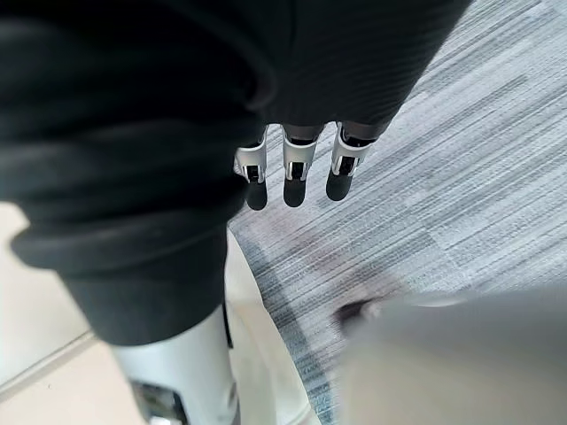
Operator: What's the range from the camera to pixel (287, 305)? Give it in cm.
Robot: 57.3 cm
Operator: Give me the depth of pixel (517, 166). Give it in cm.
Robot: 50.2 cm
Operator: How far is pixel (423, 184) from me, looking through this camera? Give it in cm.
Robot: 54.7 cm
Operator: Give me the depth of pixel (288, 296). Give it in cm.
Robot: 57.8 cm
Operator: Tell me how far into the scene pixel (218, 237) sits, measured from the camera. Give it in cm.
Robot: 6.3 cm
Operator: Please give distance of pixel (361, 265) from pixel (218, 237). Give it in cm.
Robot: 52.4 cm
